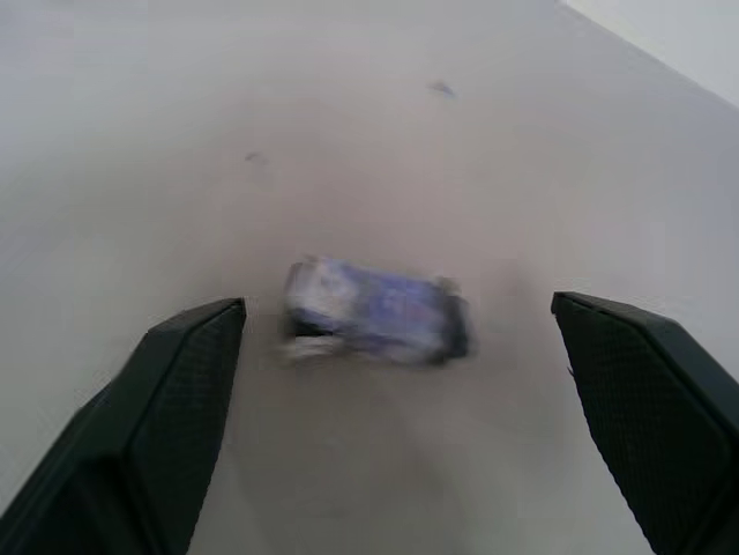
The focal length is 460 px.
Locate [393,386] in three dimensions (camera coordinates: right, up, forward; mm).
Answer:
(6, -24, 99)

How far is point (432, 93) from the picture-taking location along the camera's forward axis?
0.556 feet

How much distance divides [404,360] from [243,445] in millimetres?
38

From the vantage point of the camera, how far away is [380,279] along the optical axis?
0.343 feet

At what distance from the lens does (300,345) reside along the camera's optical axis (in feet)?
0.326

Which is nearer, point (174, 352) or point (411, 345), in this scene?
point (174, 352)

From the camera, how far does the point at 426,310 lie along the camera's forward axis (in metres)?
0.103

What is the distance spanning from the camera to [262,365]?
3.82 inches

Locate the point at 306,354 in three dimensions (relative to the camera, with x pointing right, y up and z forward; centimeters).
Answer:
(-1.3, -1.7, 9.9)

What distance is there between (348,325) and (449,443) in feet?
0.105

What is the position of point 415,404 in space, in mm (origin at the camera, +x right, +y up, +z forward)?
(11, -27, 97)

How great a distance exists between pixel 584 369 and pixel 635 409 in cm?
1.7

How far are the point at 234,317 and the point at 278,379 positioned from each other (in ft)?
0.058

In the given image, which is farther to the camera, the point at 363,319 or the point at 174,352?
the point at 363,319

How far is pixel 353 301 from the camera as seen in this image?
101mm

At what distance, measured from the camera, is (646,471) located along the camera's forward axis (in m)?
0.069

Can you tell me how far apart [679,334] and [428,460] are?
0.050m

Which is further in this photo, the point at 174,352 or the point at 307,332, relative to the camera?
the point at 307,332

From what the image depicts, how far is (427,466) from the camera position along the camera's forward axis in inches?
3.51

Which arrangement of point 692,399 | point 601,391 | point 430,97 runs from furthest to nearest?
point 430,97, point 601,391, point 692,399

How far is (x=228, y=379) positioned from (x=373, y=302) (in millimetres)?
35

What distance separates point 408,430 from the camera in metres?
0.094

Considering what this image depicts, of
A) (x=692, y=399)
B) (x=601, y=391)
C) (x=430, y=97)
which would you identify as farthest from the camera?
(x=430, y=97)
